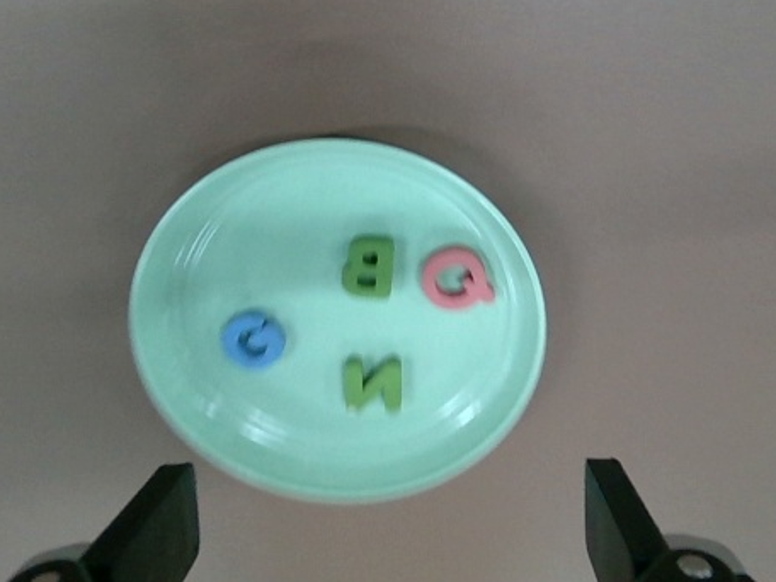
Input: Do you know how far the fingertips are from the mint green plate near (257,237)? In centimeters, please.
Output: 18.2 cm
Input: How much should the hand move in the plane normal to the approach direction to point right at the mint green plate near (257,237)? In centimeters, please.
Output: 7.3 cm left, 3.9 cm up
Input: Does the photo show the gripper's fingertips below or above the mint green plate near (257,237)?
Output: below
